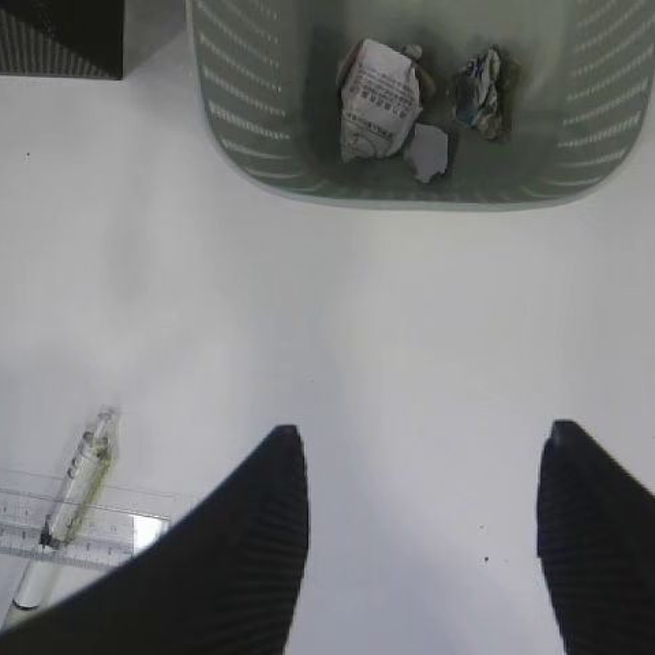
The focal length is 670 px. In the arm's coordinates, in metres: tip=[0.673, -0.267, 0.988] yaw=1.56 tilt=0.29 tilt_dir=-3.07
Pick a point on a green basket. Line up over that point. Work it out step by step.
Green basket: at (269, 55)
Where the gripper would land: (421, 301)
Offset right in the picture: about -0.064 m
Offset up in the picture: about 0.108 m
Picture right, in the arm's axes = (cos(yaw), sin(yaw)) = (cos(1.56), sin(1.56)) = (0.011, 1.000)
Picture up, in the arm's axes = (-sin(yaw), cos(yaw)) = (-1.000, 0.011)
Move = offset right * picture right + offset up * picture up = -0.064 * (0.011, 1.000) + 0.108 * (-1.000, 0.011) = (-0.109, -0.063) m
New position = tip + move = (0.673, -0.267) + (-0.109, -0.063) = (0.564, -0.330) m
Distance to move = sqrt((-0.109)^2 + (-0.063)^2) = 0.126 m
Lined up before moving (within 0.02 m)? 0.126 >= 0.02, so no
